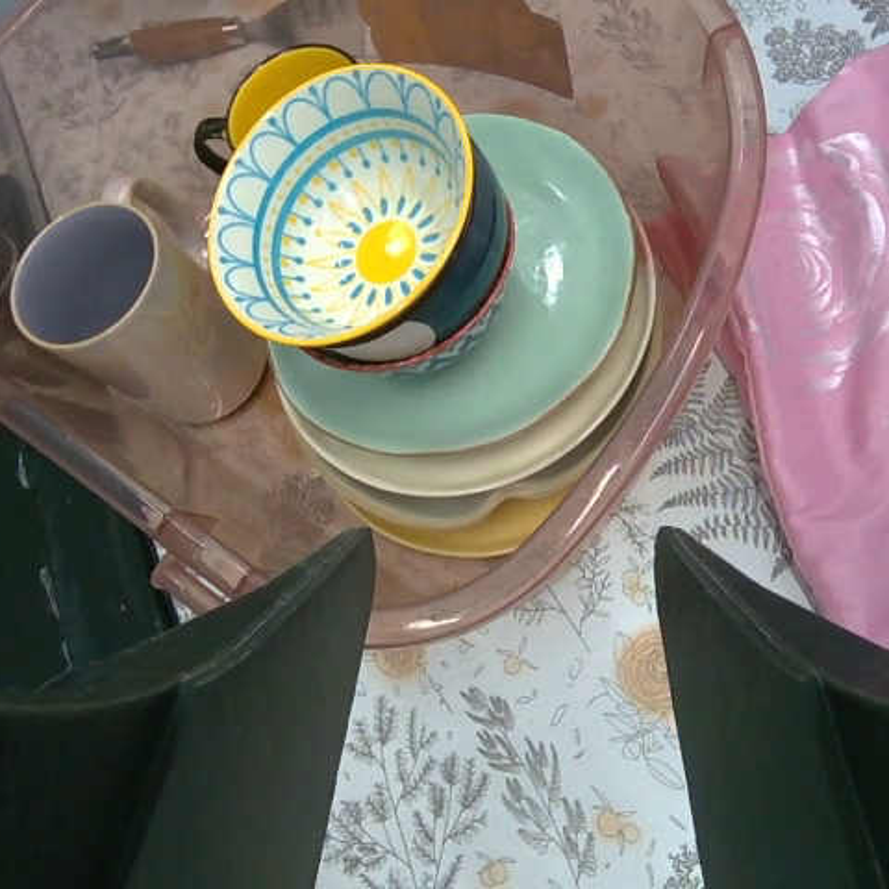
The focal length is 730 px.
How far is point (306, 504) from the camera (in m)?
0.437
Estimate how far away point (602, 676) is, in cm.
37.2
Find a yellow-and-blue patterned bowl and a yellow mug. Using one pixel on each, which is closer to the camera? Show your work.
Yellow-and-blue patterned bowl: at (343, 199), depth ≈ 33.7 cm
Yellow mug: at (282, 73), depth ≈ 43.3 cm
Comparison: 33.7 < 43.3
Closer to the camera: yellow-and-blue patterned bowl
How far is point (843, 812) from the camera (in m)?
0.063
